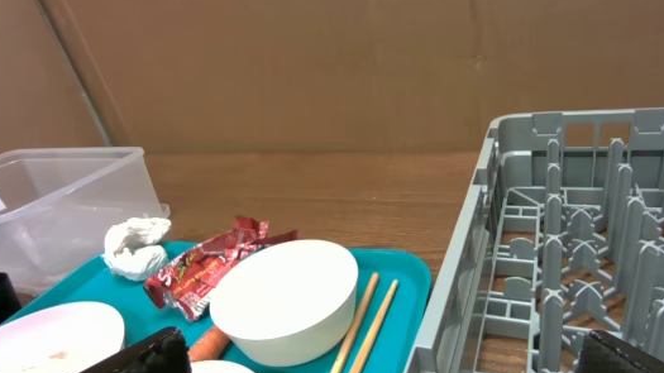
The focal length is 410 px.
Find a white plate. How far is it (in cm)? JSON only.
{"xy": [55, 342], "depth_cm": 37.3}
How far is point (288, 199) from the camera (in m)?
0.584
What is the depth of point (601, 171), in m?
0.431
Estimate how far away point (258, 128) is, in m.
0.756
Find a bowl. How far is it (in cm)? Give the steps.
Position in the image: (282, 297)
Opposite edges: (241, 348), (341, 248)
Apparent size = sqrt((341 - 241)**2 + (348 - 248)**2) = 141 px
True size ~ 11.2 cm
Depth = focal length * true size / apparent size = 410 * 11.2 / 141 = 32.6 cm
